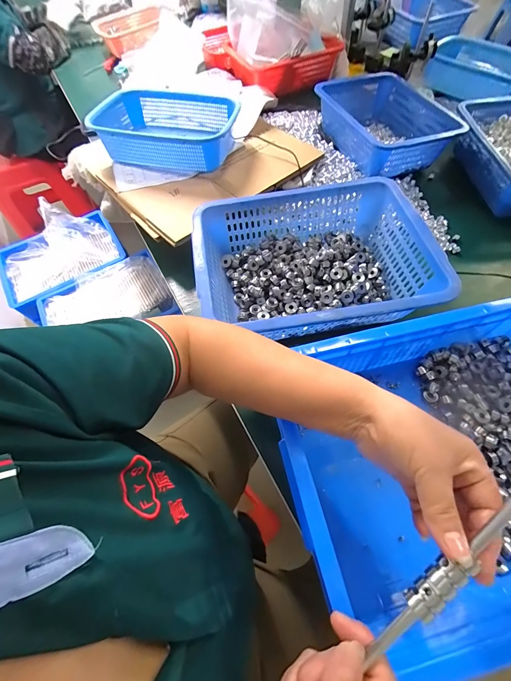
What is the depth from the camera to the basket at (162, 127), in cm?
61.9
